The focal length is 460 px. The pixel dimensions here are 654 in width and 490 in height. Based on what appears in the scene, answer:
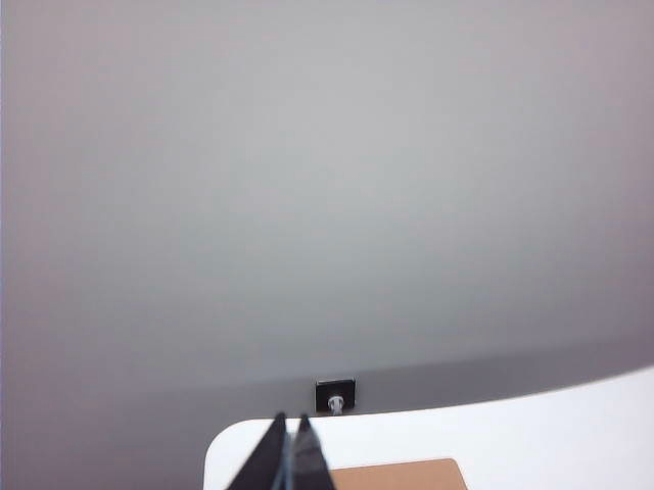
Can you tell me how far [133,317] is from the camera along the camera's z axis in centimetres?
85.6

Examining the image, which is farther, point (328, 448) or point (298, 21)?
point (298, 21)

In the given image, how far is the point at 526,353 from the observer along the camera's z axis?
3.388 feet

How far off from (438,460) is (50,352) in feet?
2.409

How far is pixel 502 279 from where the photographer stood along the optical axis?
3.053 ft

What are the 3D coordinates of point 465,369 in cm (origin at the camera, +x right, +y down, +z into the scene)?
(28.8, 27.3, 103.4)

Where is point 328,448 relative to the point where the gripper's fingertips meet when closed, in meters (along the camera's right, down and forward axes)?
(0.001, 0.191, 0.430)

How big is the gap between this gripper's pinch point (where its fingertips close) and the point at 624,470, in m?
0.555

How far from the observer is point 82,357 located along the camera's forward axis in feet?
2.894

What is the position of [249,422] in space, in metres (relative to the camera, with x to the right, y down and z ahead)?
(-0.103, 0.211, 0.558)

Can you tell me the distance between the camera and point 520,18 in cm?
69.9

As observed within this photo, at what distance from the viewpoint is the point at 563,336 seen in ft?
3.352

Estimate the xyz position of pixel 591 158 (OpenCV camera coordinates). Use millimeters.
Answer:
(453, -155, 827)

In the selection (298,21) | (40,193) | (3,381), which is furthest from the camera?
(3,381)

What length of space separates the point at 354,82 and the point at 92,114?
389 millimetres

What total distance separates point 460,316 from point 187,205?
581mm

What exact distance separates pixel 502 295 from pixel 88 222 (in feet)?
2.557

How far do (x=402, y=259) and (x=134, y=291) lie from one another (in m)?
0.490

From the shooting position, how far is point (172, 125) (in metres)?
0.705

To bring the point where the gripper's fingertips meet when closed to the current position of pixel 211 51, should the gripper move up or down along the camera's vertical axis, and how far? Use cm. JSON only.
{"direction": "up", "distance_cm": 31.6}

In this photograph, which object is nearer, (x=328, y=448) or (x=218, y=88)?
(x=328, y=448)

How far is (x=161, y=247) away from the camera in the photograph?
79.8 cm

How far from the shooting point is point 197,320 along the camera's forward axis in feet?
2.881

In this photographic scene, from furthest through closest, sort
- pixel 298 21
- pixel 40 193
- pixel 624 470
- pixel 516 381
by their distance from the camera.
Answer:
pixel 516 381 > pixel 40 193 > pixel 298 21 > pixel 624 470

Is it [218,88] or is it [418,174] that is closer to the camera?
[218,88]

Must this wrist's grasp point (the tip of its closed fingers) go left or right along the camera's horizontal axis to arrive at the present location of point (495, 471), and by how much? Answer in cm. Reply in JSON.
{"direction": "right", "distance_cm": 18.1}

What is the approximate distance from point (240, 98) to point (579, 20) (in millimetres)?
530
